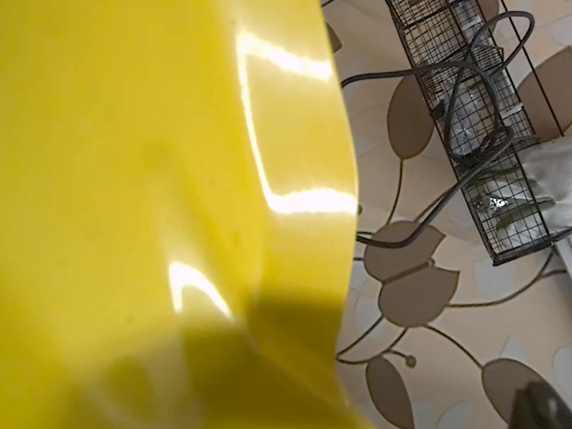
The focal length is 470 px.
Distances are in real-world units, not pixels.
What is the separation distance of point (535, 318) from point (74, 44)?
2.367ft

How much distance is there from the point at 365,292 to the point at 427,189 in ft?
0.59

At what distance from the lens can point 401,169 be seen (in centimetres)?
73.0

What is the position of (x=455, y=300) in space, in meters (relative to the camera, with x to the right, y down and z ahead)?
(0.257, 0.120, 0.697)

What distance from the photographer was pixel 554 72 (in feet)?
2.02

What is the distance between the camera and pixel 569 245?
23.74 inches

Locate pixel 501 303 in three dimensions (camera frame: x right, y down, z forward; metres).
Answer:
(0.317, 0.122, 0.666)

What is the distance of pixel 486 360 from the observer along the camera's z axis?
67.9 cm

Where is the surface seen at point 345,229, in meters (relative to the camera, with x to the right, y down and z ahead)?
(0.013, 0.003, 0.098)

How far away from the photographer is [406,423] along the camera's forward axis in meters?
0.74

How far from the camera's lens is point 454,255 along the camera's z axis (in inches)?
27.38

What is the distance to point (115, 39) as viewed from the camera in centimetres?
5.5

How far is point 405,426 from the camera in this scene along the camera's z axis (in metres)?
0.74

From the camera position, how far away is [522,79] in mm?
635
